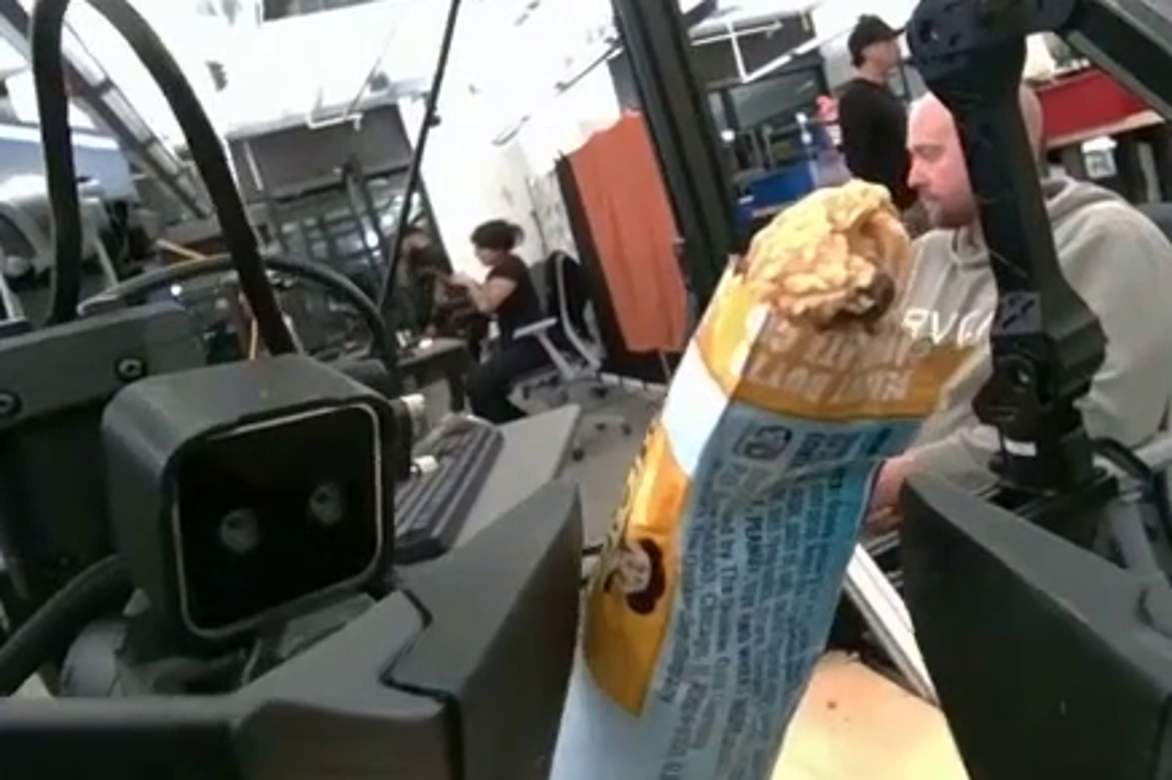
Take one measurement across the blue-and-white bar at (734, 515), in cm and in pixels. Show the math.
Physical span ≈ 2.6 cm
Opposite edges: (633, 468), (844, 567)
Span in the image = √((844 - 633)² + (567 - 468)²) = 233 px
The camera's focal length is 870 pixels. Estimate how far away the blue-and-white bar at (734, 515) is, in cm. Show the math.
Depth = focal length · physical span / span in the image = 870 · 2.6 / 233 = 9.7 cm
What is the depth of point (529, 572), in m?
0.079
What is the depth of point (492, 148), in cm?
522.0
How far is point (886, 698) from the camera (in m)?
0.522
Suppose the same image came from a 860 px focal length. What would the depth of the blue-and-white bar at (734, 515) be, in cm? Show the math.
Depth = focal length · physical span / span in the image = 860 · 2.6 / 233 = 9.6 cm
